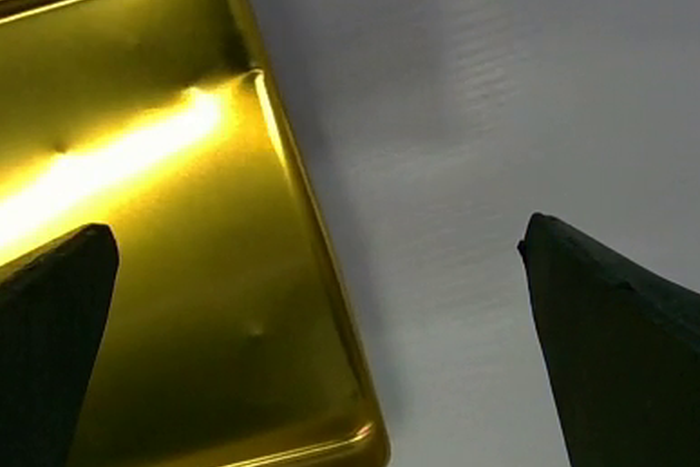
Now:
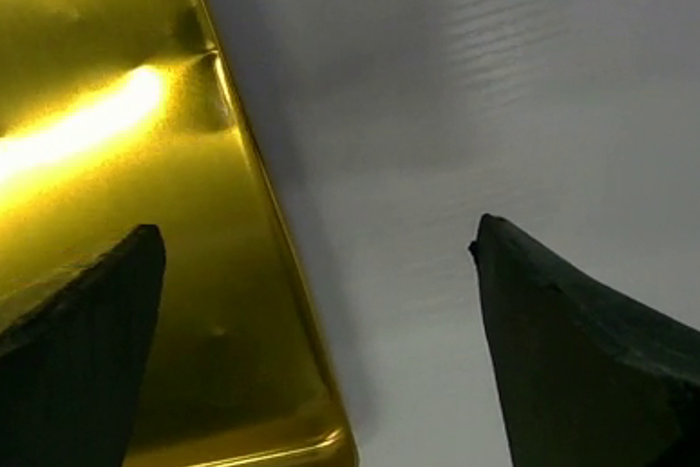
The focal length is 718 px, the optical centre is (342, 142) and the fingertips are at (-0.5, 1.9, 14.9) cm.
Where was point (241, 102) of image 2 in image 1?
[286, 116]
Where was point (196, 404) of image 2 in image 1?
[236, 402]
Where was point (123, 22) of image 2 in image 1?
[177, 46]
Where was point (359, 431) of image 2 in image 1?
[390, 422]
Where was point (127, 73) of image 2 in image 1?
[180, 92]
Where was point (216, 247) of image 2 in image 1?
[258, 249]
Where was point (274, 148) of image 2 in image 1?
[312, 158]
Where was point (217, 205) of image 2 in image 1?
[262, 211]
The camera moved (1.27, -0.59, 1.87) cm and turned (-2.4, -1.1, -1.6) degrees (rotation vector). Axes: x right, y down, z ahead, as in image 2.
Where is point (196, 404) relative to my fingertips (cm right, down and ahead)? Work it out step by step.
Match in image 1: (236, 402)
Lens distortion: small
Without the rotation = (236, 402) rotated by (2.4, 1.1, 1.6) degrees = (245, 365)
Disparity in x = 245 - 196 = 49 px
Pixels from centre = 245 - 342 = -97 px
Depth = (focal length * move right - pixels from centre * move ahead) / disparity = (718 * 1.27 - (-97) * 1.87) / 49 = (911.86 - (-181.39)) / 49 = 1093.25 / 49 = 22.3 cm
Right of the camera = (x - centre x) * depth / focal length = (196 - 342) * 22.3 / 718 = -4.5 cm
Down from the camera = (y - centre y) * depth / focal length = (404 - 142) * 22.3 / 718 = 8.1 cm
Offset = (right, down, depth) - fingertips = (-4.5, 8.1, 22.3) - (-0.5, 1.9, 14.9) = (-4.0, 6.2, 7.4) cm
Would closing now pinch that exact spot? no
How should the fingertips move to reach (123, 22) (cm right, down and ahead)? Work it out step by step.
Match in image 1: (177, 46)
Lens distortion: small
Without the rotation = (177, 46) rotated by (2.4, 1.1, 1.6) degrees = (194, 11)
Disparity in x = 194 - 123 = 71 px
Pixels from centre = 194 - 342 = -148 px
Depth = (focal length * move right - pixels from centre * move ahead) / disparity = (718 * 1.27 - (-148) * 1.87) / 71 = (911.86 - (-276.76)) / 71 = 1188.62 / 71 = 16.7 cm
Right of the camera = (x - centre x) * depth / focal length = (123 - 342) * 16.7 / 718 = -5.1 cm
Down from the camera = (y - centre y) * depth / focal length = (22 - 142) * 16.7 / 718 = -2.8 cm
Offset = (right, down, depth) - fingertips = (-5.1, -2.8, 16.7) - (-0.5, 1.9, 14.9) = (-4.6, -4.7, 1.8) cm
Would closing now pinch that exact spot? no
